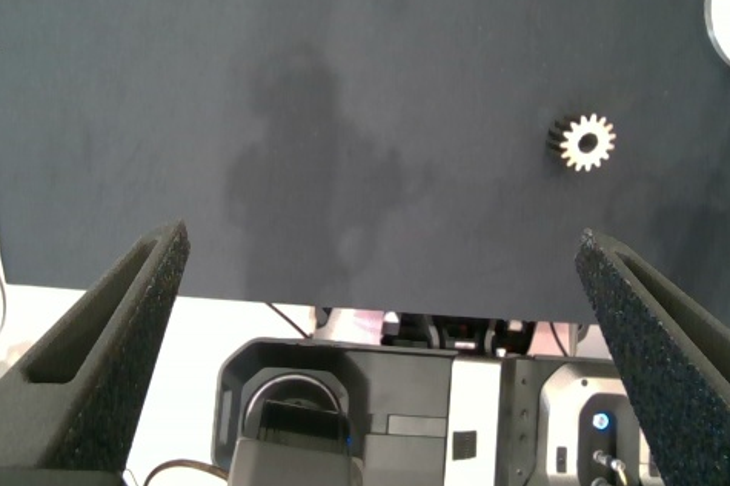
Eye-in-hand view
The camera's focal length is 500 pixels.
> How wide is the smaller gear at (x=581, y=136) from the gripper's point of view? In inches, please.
1.6 in
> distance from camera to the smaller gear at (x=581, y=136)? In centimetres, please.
36.8 cm
